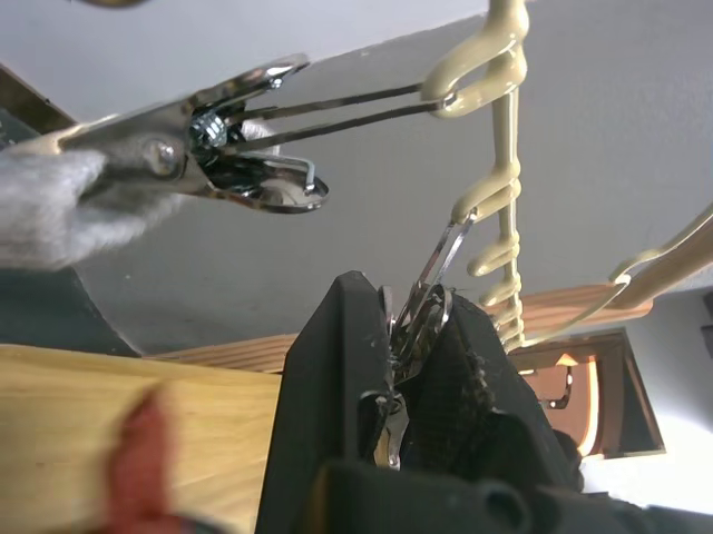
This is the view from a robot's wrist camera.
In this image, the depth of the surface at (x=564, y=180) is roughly 611 millimeters.
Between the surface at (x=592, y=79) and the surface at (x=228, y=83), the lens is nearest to the surface at (x=228, y=83).
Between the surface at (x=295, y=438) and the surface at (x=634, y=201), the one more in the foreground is the surface at (x=295, y=438).
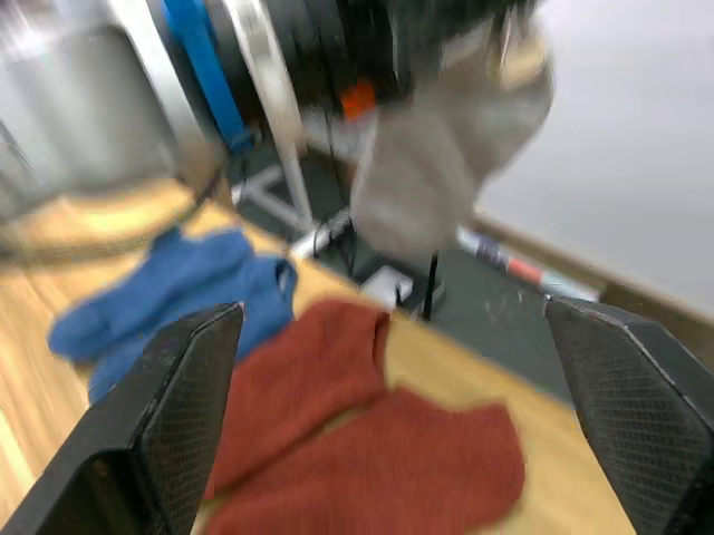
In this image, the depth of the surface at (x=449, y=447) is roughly 254 millimeters.
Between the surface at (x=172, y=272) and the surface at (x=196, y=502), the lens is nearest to the surface at (x=196, y=502).
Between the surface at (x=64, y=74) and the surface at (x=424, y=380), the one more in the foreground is the surface at (x=64, y=74).
